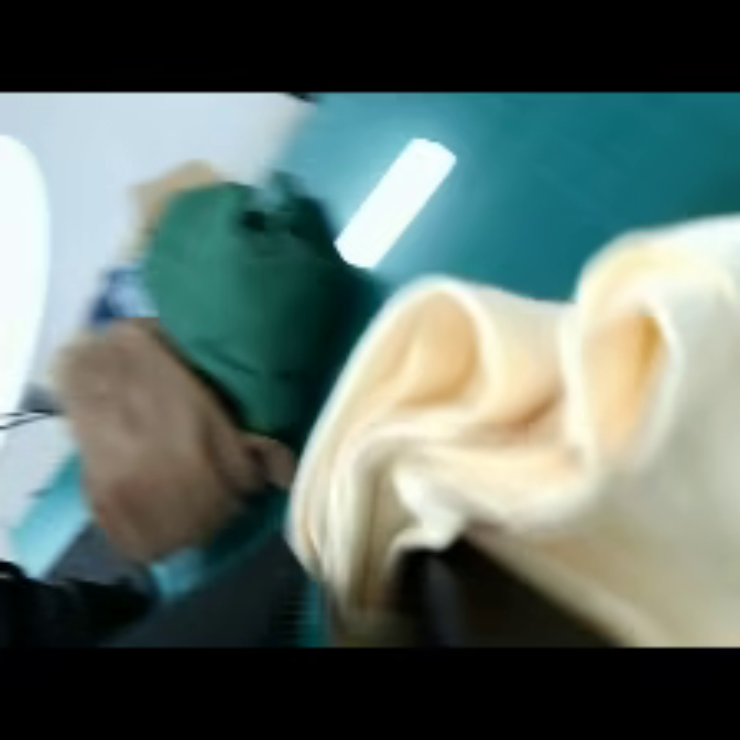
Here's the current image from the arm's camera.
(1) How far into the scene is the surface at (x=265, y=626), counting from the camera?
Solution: 4.9 inches
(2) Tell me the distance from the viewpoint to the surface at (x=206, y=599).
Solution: 4.8 inches
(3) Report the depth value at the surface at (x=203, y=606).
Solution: 4.7 inches
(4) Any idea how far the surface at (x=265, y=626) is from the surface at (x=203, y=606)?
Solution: 0.5 inches
